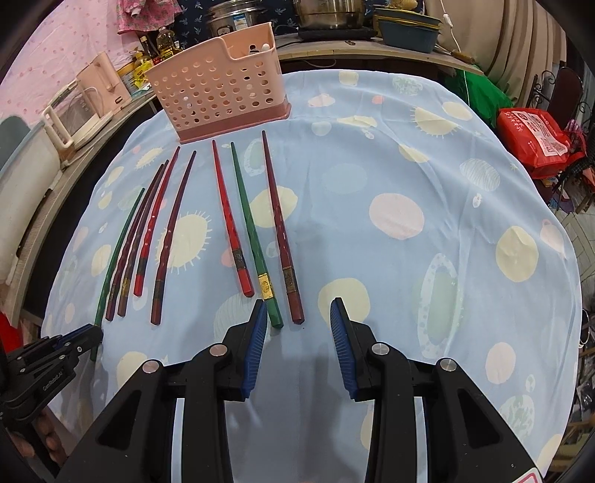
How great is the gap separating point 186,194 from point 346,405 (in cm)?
25.3

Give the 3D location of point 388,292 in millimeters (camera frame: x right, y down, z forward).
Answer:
(59, 28, 144)

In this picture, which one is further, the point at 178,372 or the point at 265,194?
the point at 265,194

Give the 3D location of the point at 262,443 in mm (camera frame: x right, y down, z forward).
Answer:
(-23, 122, 106)

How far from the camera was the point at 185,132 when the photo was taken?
297mm

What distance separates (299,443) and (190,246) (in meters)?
0.182

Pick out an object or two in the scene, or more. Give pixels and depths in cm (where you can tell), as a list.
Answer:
- curved counter (372,55)
- pink kettle (106,80)
- blue spotted cloth (409,178): 18.5 cm
- red shopping bag (536,137)
- rice cooker (238,18)
- blue spotted tablecloth (427,178): 17.8 cm

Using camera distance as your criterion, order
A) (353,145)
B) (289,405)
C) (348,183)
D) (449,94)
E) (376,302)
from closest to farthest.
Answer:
(289,405), (376,302), (348,183), (353,145), (449,94)

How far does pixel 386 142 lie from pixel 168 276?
0.814 feet

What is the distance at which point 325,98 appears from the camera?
302 mm

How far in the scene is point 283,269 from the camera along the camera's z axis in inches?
6.54

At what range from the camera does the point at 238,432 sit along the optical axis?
11.1cm

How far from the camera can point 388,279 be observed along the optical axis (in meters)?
0.149

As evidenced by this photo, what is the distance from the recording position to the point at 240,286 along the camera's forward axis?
0.168 metres

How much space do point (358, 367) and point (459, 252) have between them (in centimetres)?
13.1

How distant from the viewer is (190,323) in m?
0.158

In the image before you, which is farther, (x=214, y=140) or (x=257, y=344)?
(x=214, y=140)

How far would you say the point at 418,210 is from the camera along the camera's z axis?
17.0 centimetres
